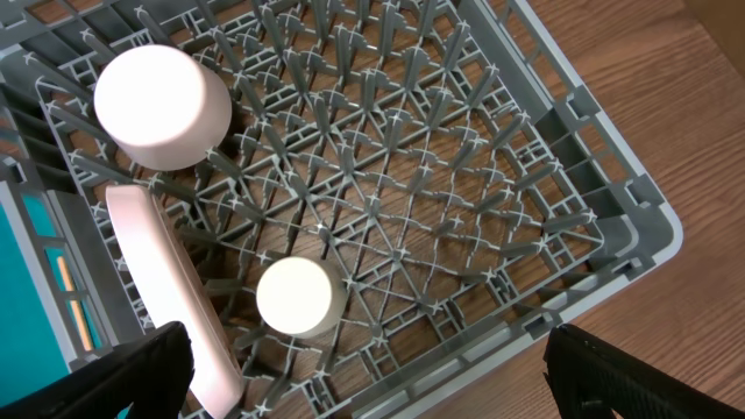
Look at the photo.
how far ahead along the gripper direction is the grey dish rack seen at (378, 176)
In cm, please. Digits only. 31
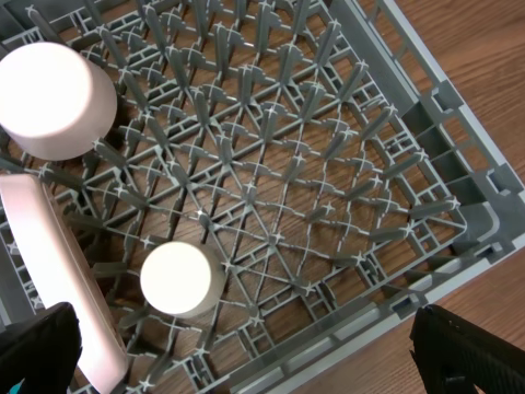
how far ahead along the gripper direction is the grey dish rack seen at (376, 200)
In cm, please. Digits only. 28
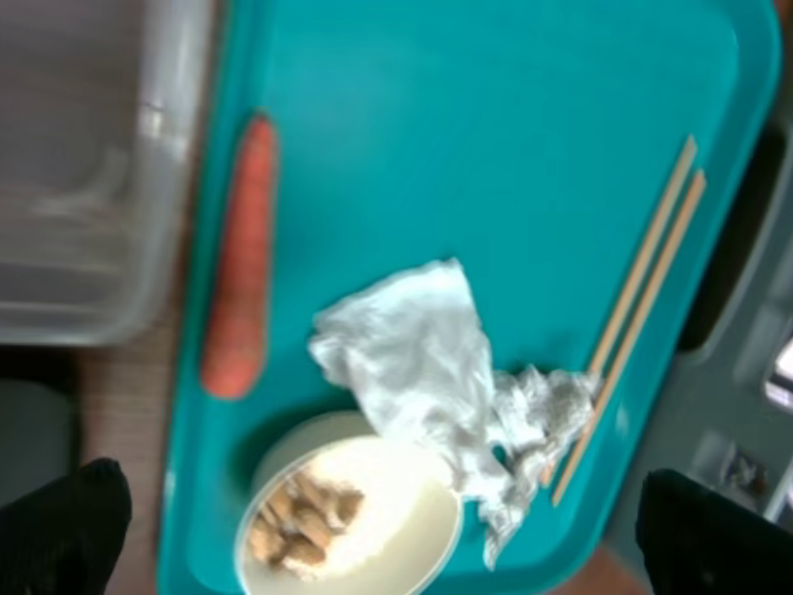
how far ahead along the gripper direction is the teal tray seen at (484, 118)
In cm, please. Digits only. 21
